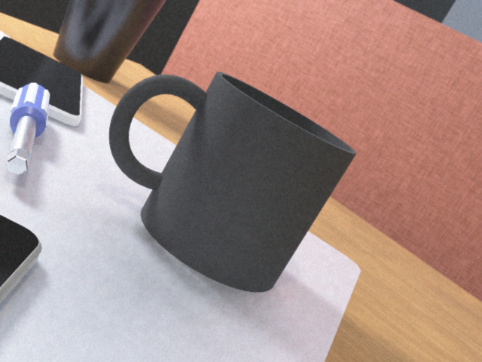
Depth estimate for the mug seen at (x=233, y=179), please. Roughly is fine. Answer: Approx. 275 mm.
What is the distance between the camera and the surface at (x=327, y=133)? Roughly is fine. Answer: Approx. 336 mm.
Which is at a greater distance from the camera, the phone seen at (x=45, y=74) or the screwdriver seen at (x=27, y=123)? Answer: The phone.
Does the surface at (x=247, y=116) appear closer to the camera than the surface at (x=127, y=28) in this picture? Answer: Yes.
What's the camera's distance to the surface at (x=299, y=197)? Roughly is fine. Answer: Approx. 282 mm.
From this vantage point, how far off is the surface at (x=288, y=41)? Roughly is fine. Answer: Approx. 777 mm.
